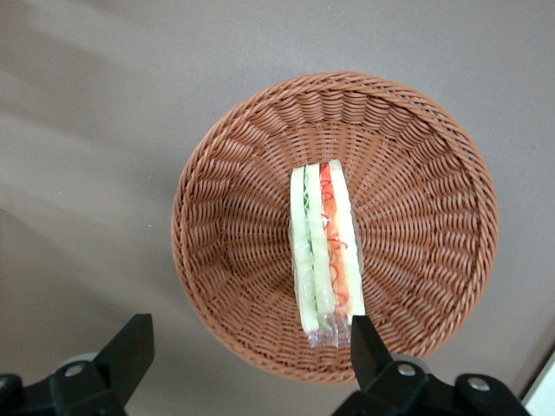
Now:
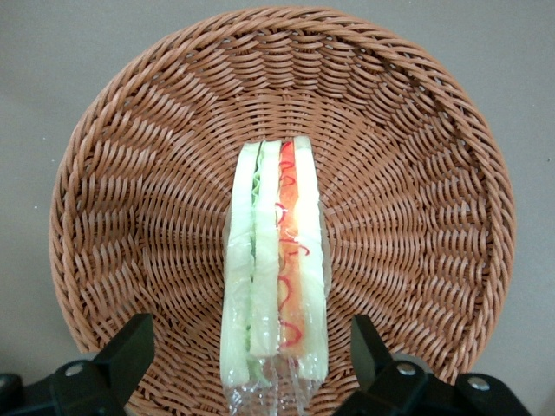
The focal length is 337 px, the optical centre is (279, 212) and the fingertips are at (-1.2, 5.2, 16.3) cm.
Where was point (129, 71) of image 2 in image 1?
[212, 133]
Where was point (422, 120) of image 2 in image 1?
[422, 137]
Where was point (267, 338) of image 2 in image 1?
[327, 303]
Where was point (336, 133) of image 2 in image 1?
[359, 151]
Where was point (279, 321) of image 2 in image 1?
[333, 292]
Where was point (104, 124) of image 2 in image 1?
[199, 171]
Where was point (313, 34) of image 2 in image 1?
[336, 90]
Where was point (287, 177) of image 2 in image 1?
[327, 193]
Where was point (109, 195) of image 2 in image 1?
[204, 215]
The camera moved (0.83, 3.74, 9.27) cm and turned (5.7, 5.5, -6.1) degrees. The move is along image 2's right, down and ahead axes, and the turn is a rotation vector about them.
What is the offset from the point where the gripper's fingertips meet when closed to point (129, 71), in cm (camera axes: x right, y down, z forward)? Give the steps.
Same point in image 1: (212, 133)
Lens distortion: small
Corrected for the turn = (212, 133) rotated by (-5.7, -5.5, 6.1) degrees = (186, 158)
Shift in y = 158 - 71 = 87 px
Pixels from centre = 158 - 212 = -54 px
Depth = (focal length * move down - pixels from centre * move ahead) / shift = (337 * 3.74 - (-54) * 9.27) / 87 = (1260.38 - (-500.58)) / 87 = 1760.96 / 87 = 20.2 cm
Right of the camera = (x - centre x) * depth / focal length = (129 - 279) * 20.2 / 337 = -9.0 cm
Down from the camera = (y - centre y) * depth / focal length = (71 - 212) * 20.2 / 337 = -8.5 cm
Offset = (right, down, depth) - fingertips = (-9.0, -8.5, 20.2) - (-1.2, 5.2, 16.3) = (-7.8, -13.7, 3.9) cm
If I closed now, would that point be between the fingertips? no
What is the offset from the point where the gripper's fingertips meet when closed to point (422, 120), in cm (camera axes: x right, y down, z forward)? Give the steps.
Same point in image 1: (422, 137)
Lens distortion: small
Corrected for the turn = (422, 137) rotated by (-5.7, -5.5, 6.1) degrees = (388, 187)
Shift in y = 187 - 120 = 67 px
Pixels from centre = 187 - 212 = -25 px
Depth = (focal length * move down - pixels from centre * move ahead) / shift = (337 * 3.74 - (-25) * 9.27) / 67 = (1260.38 - (-231.75)) / 67 = 1492.13 / 67 = 22.3 cm
Right of the camera = (x - centre x) * depth / focal length = (422 - 279) * 22.3 / 337 = 9.5 cm
Down from the camera = (y - centre y) * depth / focal length = (120 - 212) * 22.3 / 337 = -6.1 cm
Offset = (right, down, depth) - fingertips = (9.5, -6.1, 22.3) - (-1.2, 5.2, 16.3) = (10.7, -11.3, 6.0) cm
If I closed now, would that point be between the fingertips? no
